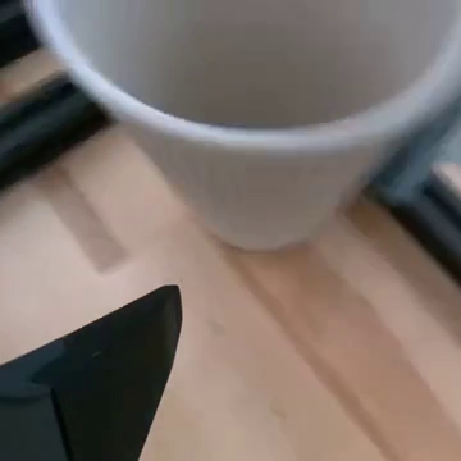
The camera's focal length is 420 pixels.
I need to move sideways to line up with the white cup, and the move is 12 mm to the left.
